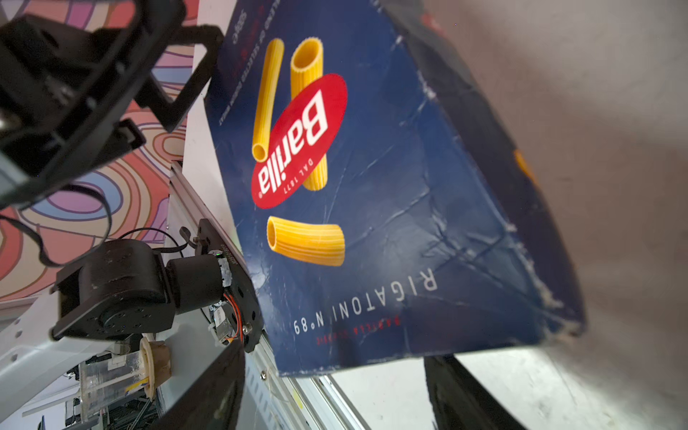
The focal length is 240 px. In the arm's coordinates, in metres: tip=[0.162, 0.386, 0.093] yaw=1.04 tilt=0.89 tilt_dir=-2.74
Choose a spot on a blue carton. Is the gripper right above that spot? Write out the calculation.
Blue carton: at (405, 253)
Going straight down, the gripper lands at: (341, 343)
Gap right in the picture ≈ 0.030 m
Gap up in the picture ≈ 0.038 m
Picture right, in the arm's axes = (cos(yaw), sin(yaw)) = (cos(1.04), sin(1.04)) = (0.506, 0.862)
Picture up, in the arm's axes = (-sin(yaw), cos(yaw)) = (-0.862, 0.506)
Move = gap right × picture right + gap up × picture up = 0.030 × (0.506, 0.862) + 0.038 × (-0.862, 0.506) = (-0.018, 0.045) m
New position = tip + move = (0.162, 0.386) + (-0.018, 0.045) = (0.144, 0.431) m
Distance to move = √((-0.018)² + 0.045²) = 0.048 m
Lined up (within 0.02 m)? 0.048 ≥ 0.02, so no
